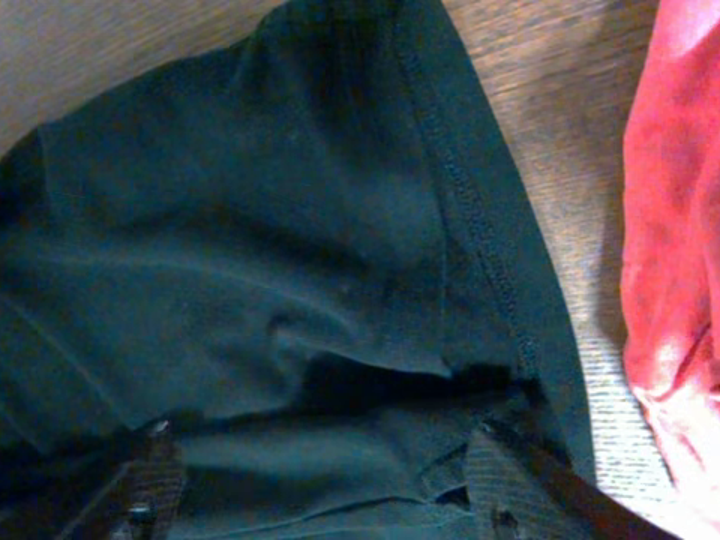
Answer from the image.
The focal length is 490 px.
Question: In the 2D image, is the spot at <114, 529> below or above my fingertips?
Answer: below

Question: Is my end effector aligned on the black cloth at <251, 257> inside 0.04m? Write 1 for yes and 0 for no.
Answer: 1

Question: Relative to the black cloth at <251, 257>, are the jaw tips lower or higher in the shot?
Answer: lower

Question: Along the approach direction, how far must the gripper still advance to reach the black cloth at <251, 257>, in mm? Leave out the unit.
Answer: 107

